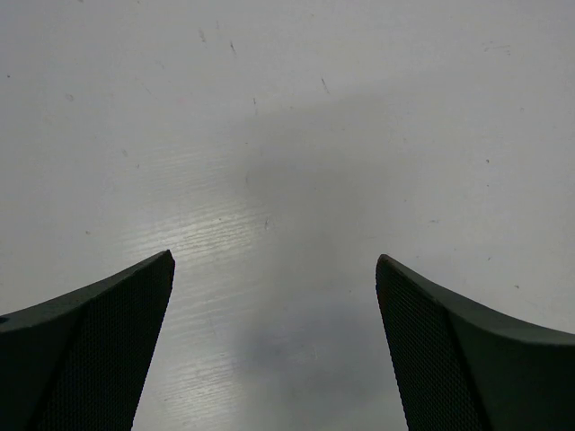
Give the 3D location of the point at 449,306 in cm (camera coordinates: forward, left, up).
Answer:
(8.9, -4.2, -2.3)

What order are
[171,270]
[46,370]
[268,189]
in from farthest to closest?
[268,189] > [171,270] > [46,370]

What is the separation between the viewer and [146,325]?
12.2cm

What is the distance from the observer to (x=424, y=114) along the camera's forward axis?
314mm

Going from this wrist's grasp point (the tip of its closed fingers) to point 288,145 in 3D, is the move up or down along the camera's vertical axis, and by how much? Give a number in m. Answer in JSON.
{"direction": "up", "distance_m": 0.079}

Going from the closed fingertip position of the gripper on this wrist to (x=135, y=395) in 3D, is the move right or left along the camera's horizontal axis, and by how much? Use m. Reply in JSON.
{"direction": "left", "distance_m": 0.043}

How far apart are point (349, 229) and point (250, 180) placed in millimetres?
91

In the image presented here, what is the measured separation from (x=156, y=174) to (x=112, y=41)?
0.409 ft

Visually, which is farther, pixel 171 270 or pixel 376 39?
pixel 376 39

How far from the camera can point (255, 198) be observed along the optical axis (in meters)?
0.290

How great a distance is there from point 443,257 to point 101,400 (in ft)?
0.896

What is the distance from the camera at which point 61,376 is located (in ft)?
0.251

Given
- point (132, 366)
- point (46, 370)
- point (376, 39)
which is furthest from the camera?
point (376, 39)

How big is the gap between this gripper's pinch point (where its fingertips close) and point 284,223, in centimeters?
14.0

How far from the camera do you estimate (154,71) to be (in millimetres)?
299

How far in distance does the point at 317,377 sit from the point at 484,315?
217 millimetres

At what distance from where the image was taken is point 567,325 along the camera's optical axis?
0.971ft

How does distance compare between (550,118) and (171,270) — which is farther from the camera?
(550,118)

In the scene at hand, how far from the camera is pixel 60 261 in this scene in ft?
0.891

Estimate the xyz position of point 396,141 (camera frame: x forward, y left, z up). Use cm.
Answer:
(30.8, -9.7, 6.7)

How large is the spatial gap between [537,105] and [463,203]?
12.5cm

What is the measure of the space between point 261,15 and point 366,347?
11.81 inches

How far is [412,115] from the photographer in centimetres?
31.3

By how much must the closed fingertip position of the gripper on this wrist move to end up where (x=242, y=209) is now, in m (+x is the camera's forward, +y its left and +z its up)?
(0.138, 0.030, 0.024)

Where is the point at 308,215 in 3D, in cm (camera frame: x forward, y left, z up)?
(29.1, -1.8, 0.1)

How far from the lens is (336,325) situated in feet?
0.921

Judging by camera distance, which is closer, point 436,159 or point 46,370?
point 46,370
